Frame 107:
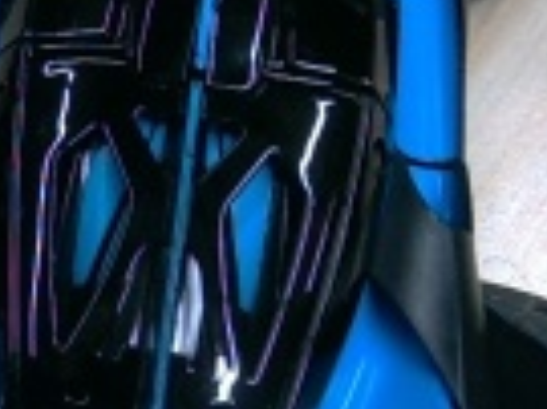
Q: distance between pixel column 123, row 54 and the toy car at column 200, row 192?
Around 1.4 centimetres.
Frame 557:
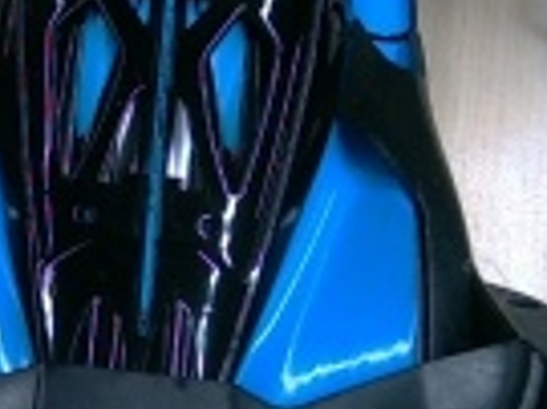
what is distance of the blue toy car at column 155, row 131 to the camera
Around 8.2 centimetres.
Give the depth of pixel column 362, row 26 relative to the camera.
Around 9.7 centimetres.
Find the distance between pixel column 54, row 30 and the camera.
Around 8.6 centimetres.
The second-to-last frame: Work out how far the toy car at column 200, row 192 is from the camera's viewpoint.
Around 7.3 centimetres.
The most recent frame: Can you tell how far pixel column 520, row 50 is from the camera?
Around 15.1 centimetres.
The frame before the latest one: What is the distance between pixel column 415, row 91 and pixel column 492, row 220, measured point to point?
Around 4.3 centimetres.
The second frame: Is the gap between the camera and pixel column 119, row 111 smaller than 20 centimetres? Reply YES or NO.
YES.
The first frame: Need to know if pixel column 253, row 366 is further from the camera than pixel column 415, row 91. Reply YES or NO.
NO.
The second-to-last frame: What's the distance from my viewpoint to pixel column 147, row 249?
Around 7.0 centimetres.
